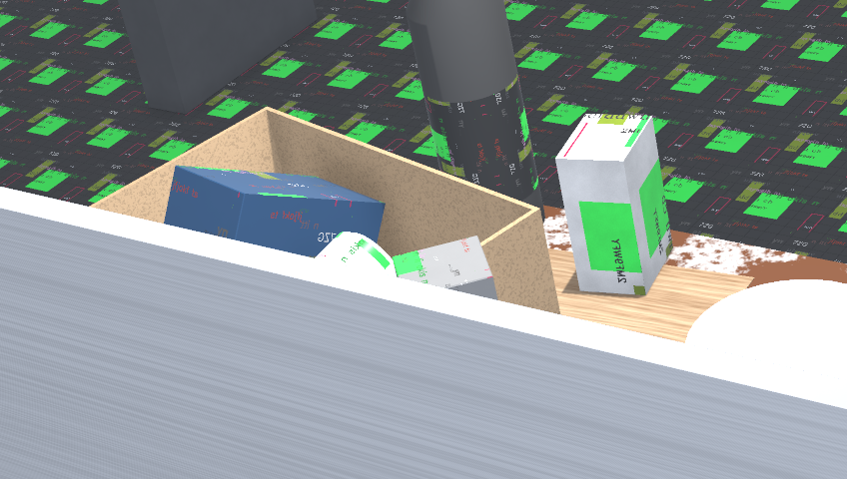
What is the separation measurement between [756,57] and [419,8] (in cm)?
244.5

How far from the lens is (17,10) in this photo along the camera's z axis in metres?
5.203

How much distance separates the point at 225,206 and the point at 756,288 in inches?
18.24

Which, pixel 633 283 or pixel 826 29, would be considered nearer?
pixel 633 283

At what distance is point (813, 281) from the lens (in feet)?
5.945

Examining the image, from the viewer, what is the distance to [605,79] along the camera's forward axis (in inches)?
168.89

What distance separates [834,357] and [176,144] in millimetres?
2819

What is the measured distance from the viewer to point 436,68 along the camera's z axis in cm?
191.2

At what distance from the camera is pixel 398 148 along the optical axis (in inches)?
165.77

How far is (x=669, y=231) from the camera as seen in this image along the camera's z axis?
1.926 m

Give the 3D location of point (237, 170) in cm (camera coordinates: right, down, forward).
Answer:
(-17.1, -6.4, 197.6)

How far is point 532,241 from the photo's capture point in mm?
1809

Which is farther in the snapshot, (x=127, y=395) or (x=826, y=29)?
(x=826, y=29)

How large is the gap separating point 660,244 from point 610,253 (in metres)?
0.061

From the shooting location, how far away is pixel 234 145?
2053 millimetres

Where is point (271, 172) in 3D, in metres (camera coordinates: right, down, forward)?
(-0.148, -0.066, 2.092)

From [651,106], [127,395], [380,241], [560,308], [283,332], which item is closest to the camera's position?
[283,332]

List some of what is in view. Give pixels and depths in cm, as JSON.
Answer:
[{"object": "plate", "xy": [781, 325], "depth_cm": 179.3}]
